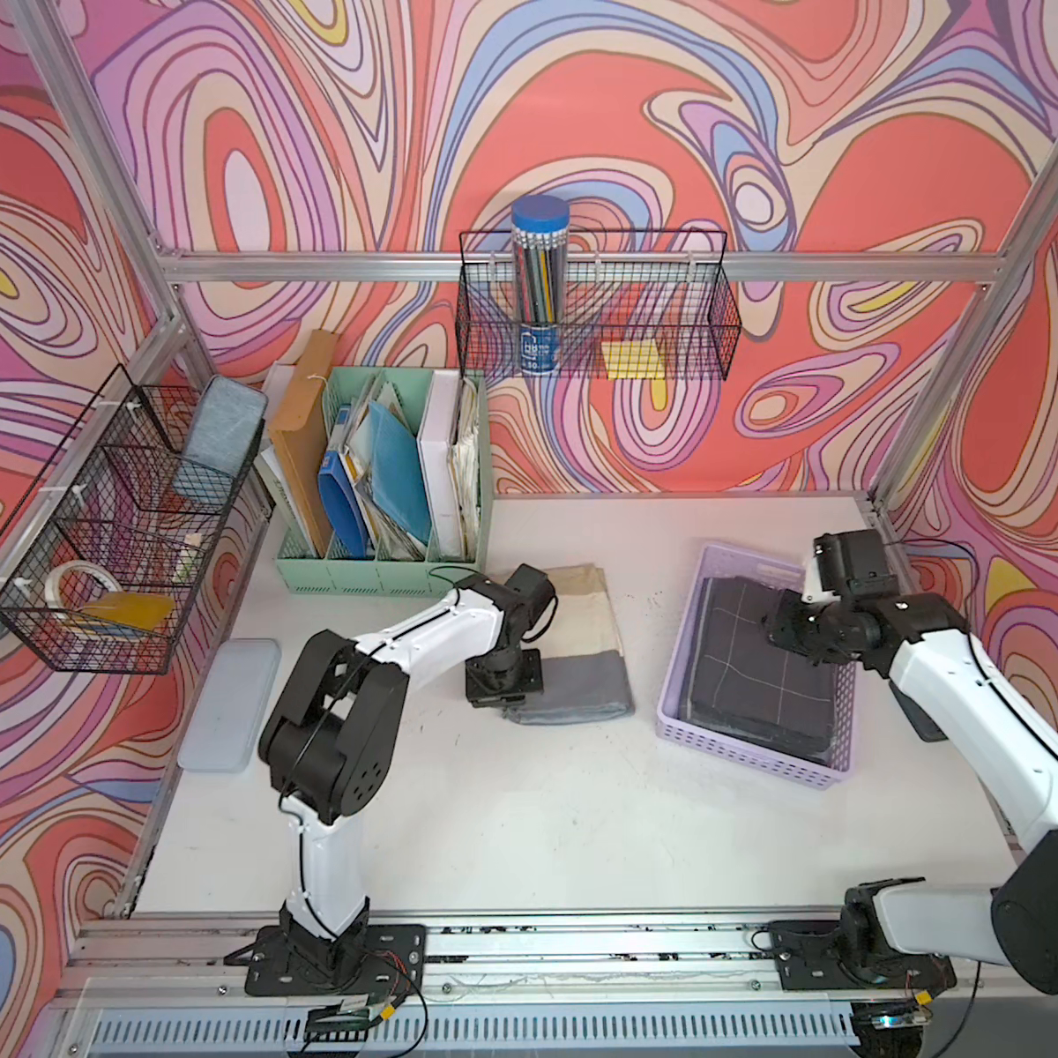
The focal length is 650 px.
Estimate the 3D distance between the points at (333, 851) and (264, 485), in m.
0.607
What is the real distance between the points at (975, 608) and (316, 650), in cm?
98.0
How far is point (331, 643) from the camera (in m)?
0.543
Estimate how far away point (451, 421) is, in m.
0.960
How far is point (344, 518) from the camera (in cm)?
102.8
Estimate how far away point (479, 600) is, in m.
0.682
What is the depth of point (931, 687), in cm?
53.4
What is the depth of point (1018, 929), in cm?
44.8
